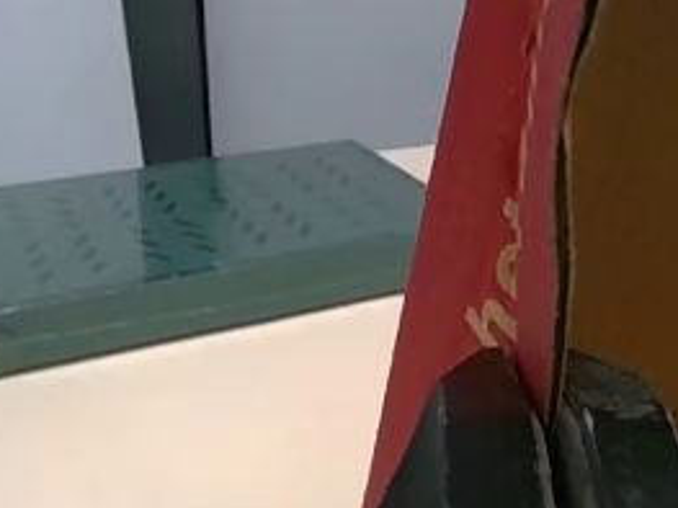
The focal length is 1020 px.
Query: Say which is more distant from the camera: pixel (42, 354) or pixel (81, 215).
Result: Pixel (81, 215)
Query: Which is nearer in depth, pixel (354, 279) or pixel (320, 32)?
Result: Pixel (354, 279)
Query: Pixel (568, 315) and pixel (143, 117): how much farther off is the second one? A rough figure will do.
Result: 76 cm
